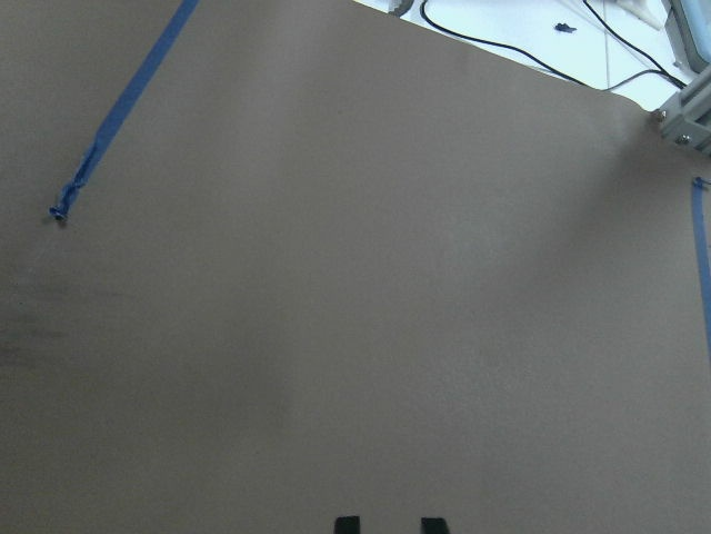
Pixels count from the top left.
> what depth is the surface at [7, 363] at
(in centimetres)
22.9 centimetres
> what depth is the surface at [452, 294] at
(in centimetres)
30.3 centimetres
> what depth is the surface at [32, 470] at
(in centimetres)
21.4 centimetres
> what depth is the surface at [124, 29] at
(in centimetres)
33.1 centimetres
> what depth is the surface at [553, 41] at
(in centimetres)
62.8 centimetres
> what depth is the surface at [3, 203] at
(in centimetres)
26.1 centimetres
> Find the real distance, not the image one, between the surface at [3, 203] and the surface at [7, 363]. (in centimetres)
8.5 centimetres
